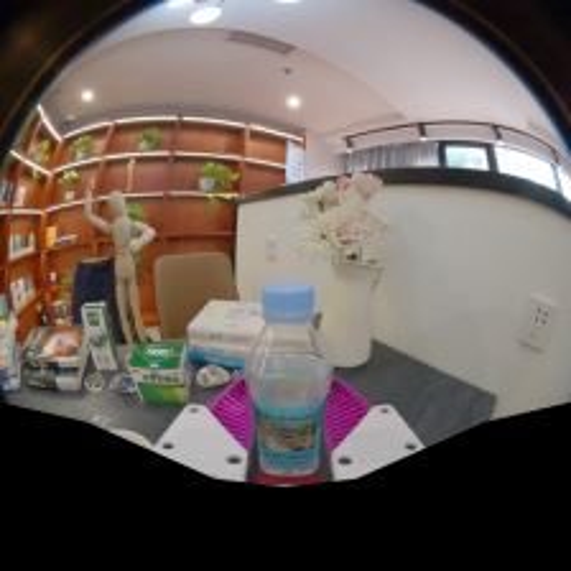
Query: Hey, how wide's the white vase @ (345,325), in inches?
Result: About 3.7 in, judging by the image.
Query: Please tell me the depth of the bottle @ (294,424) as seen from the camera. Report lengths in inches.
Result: I'd say 4.1 in.
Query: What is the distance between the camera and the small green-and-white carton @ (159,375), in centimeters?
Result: It's about 25.3 cm away.
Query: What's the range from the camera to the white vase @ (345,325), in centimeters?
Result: That's 39.8 cm.
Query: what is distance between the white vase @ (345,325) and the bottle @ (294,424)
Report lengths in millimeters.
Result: Roughly 311 mm in a straight line.
